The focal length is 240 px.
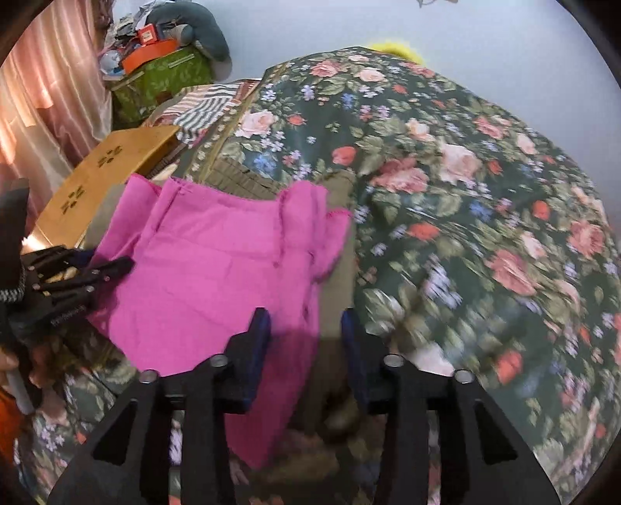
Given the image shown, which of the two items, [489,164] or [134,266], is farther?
[489,164]

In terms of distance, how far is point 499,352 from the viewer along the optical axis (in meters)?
0.080

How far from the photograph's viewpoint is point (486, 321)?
0.298 feet

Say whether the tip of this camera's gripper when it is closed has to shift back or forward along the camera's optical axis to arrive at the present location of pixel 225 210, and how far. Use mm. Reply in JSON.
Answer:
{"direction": "forward", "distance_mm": 49}

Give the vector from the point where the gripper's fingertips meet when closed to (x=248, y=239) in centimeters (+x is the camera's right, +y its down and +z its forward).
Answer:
(-3.8, -4.8, 2.9)

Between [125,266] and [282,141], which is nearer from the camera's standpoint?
[125,266]

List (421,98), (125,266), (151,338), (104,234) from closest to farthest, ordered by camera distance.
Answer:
(151,338)
(125,266)
(104,234)
(421,98)

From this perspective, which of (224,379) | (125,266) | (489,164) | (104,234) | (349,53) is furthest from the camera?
(349,53)

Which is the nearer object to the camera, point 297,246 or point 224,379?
point 224,379

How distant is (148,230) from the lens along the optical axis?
18.0cm

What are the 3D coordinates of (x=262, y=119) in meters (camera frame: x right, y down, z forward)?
(-0.057, -0.190, 0.289)

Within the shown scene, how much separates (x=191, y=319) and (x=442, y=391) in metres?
0.142

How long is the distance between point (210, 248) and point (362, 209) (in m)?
0.122

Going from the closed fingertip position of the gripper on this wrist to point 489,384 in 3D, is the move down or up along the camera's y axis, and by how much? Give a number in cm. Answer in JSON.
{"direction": "down", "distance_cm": 2.8}

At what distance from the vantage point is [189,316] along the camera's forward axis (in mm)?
140

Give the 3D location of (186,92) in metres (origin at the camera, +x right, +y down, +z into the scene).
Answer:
(-0.394, -0.556, 0.597)

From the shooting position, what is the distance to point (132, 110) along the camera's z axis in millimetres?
877

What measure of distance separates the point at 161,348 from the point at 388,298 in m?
0.149

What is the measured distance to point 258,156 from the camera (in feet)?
0.840

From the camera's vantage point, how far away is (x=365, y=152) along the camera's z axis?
9.97 inches

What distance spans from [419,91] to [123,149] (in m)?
0.599

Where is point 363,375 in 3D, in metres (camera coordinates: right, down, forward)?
(0.020, 0.040, 0.072)

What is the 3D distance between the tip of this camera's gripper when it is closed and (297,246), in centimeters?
4.3

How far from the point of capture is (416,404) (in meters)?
0.053

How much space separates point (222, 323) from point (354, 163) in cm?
21.3

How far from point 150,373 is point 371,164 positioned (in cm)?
25.7

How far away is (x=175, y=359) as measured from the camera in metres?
0.126
